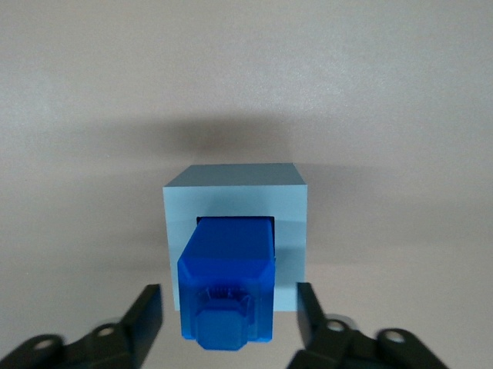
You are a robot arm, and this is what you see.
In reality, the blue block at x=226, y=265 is 4.4 centimeters wide.
